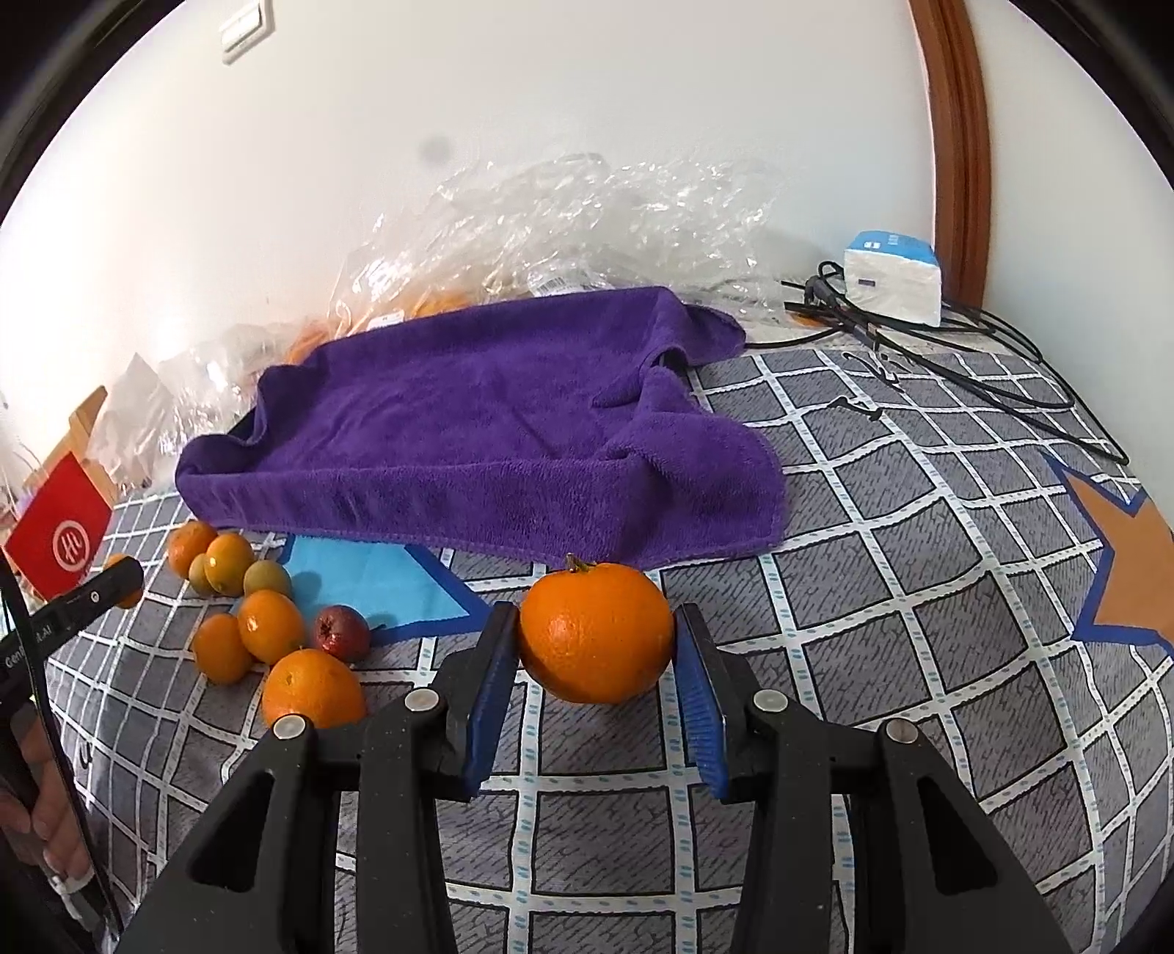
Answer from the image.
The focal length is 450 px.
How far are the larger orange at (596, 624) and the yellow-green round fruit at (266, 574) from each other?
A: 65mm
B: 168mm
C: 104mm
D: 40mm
B
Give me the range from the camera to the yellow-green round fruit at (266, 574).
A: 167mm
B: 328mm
A
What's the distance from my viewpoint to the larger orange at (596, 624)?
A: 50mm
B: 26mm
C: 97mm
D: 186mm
C
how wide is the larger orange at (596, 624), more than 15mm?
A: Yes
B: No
A
